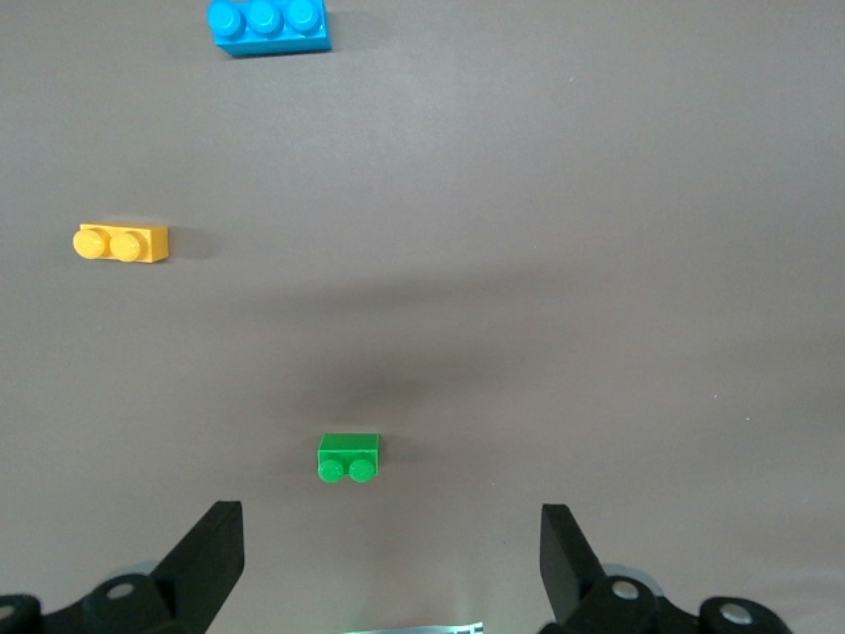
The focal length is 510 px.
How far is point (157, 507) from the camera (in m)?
0.585
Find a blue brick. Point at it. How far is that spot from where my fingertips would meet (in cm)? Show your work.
Where the fingertips would meet: at (394, 516), depth ~ 16.4 cm
Blue brick: at (256, 27), depth ~ 41.6 cm
Forward = object depth - fingertip depth = 41.6 - 16.4 = 25.2 cm
Right of the fingertips ~ -12.9 cm
Down from the fingertips ~ -30.5 cm
Straight-line distance = sqrt(forward**2 + right**2 + down**2) = sqrt(25.2**2 + (-12.9)**2 + (-30.5)**2) = 41.6 cm
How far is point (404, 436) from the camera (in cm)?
57.8
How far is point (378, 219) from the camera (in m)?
0.514
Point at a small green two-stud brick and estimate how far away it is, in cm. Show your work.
Pixel: (345, 455)
Opposite edges: (318, 458), (378, 458)
Size in the image = 378 - 318 = 60 px
Physical size ~ 6.3 cm
Depth = focal length * physical size / size in the image = 510 * 6.3 / 60 = 53.5 cm
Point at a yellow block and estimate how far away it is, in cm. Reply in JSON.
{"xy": [127, 243], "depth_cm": 45.4}
